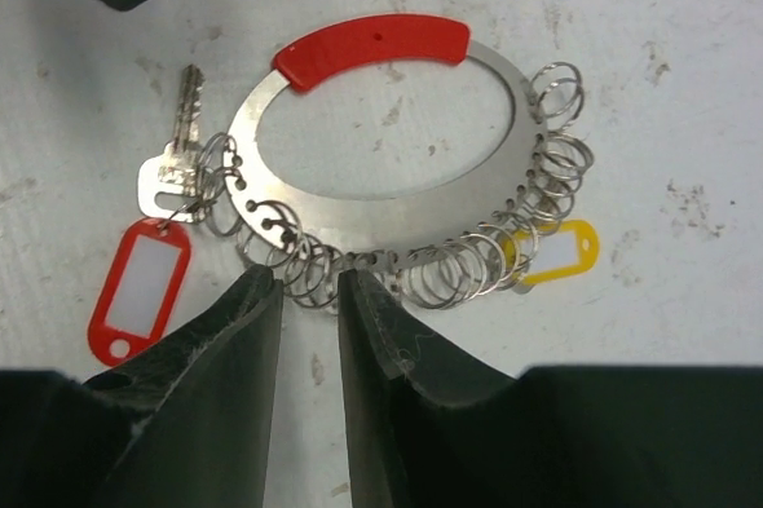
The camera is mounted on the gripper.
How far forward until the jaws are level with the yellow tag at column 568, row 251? The gripper's remaining advance to be level with the yellow tag at column 568, row 251 is 2.1 inches.
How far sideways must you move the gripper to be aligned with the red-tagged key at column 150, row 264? Lining my fingers up with the red-tagged key at column 150, row 264 takes a sideways move of 2.0 inches to the left.
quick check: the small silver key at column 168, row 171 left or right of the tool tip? Measured against the claw, the small silver key at column 168, row 171 lies left.
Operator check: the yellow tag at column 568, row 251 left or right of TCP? Relative to the gripper, the yellow tag at column 568, row 251 is on the right.
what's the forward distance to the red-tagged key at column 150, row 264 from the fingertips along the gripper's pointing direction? Along the gripper's pointing direction, the red-tagged key at column 150, row 264 lies ahead of the fingertips by 0.8 inches.
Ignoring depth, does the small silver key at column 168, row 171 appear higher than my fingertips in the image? Yes.
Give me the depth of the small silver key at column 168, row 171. The camera is separated from the small silver key at column 168, row 171 by 7.3 inches.
